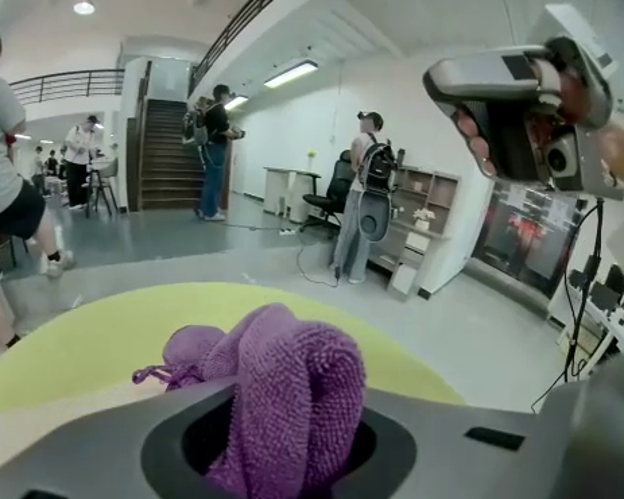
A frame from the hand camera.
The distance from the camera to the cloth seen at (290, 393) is six centimetres.
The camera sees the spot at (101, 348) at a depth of sixteen centimetres.
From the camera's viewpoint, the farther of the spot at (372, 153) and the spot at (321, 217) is the spot at (321, 217).
